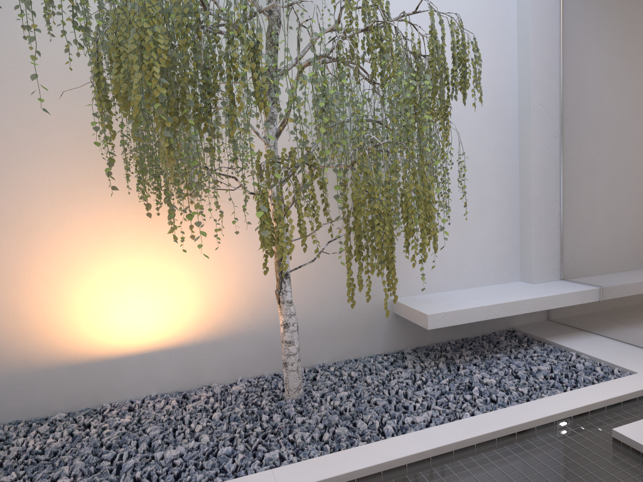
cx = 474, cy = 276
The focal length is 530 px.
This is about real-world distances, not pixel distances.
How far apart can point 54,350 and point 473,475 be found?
2617mm

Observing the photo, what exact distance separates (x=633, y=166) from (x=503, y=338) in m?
1.64

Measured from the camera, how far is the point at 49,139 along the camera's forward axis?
2958 mm

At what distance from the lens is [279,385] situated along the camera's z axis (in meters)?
3.44

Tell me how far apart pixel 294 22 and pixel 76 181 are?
1.62m

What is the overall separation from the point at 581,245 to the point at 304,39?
253cm

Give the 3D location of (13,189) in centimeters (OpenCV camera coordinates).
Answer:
(-253, -48, 291)

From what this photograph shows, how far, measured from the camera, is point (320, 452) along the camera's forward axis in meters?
2.47

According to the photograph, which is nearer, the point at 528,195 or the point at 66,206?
the point at 66,206

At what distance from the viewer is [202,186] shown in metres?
2.24

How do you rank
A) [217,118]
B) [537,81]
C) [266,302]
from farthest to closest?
[537,81] → [266,302] → [217,118]

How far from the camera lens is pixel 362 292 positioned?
3908mm

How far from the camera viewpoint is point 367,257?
239 centimetres

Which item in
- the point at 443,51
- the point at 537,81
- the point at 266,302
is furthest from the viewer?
the point at 537,81

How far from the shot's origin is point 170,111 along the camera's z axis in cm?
200

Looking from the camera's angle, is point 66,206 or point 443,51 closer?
point 443,51

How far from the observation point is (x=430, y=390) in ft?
10.5

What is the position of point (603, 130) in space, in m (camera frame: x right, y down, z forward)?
(0.97, -1.08, 3.90)

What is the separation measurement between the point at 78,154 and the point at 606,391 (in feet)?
10.9

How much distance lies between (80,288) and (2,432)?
0.85 m

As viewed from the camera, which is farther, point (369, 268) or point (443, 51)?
point (369, 268)

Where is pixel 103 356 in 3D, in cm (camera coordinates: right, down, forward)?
(-221, 49, 320)

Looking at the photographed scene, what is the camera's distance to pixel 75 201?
305 cm
